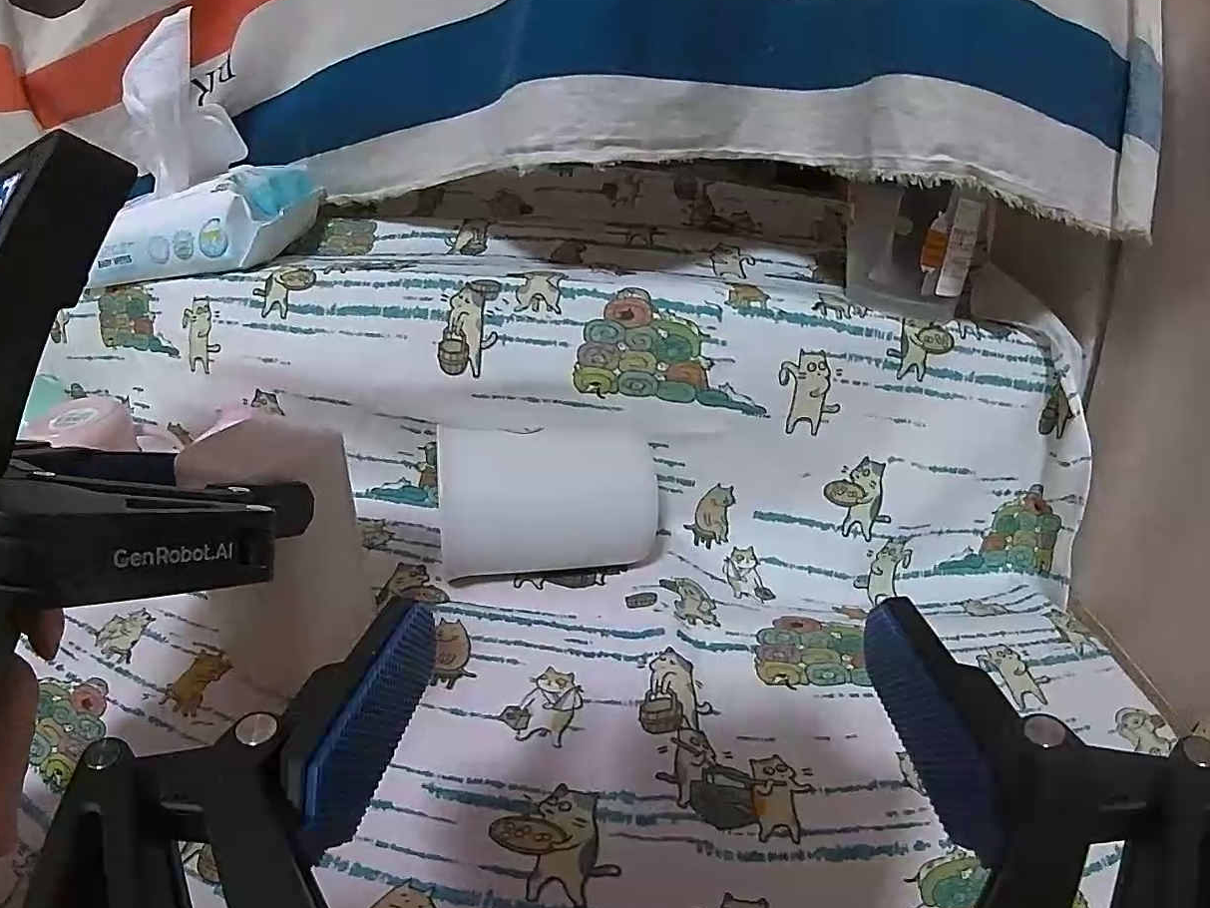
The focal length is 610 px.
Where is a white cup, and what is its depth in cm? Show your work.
Location: (549, 498)
Opposite edges: (439, 503), (657, 494)
Span in pixels = sqrt((657 - 439)**2 + (503 - 494)**2) = 218 px
Actual span ~ 10.9 cm
Distance = focal length * actual span / span in pixels = 610 * 10.9 / 218 = 30.5 cm
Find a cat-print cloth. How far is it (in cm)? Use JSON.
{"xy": [648, 822], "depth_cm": 18.5}
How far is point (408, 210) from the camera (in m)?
0.454
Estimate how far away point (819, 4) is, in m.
0.289
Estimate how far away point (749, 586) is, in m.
0.366
